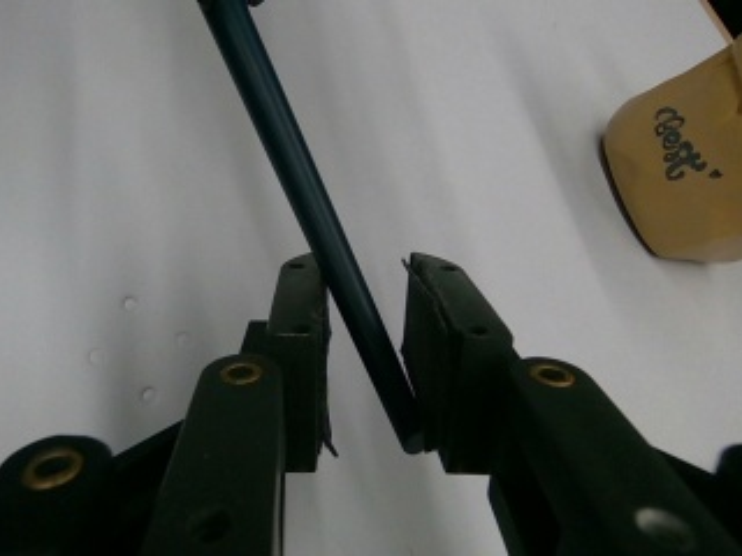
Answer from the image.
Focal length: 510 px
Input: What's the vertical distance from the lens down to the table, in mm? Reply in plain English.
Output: The camera is at 120 mm.
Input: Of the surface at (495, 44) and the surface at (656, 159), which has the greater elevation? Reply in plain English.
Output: The surface at (656, 159) is higher.
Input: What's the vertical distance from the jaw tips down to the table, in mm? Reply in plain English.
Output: The drop is 28 mm.
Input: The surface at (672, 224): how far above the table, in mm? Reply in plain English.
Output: Its height is 16 mm.
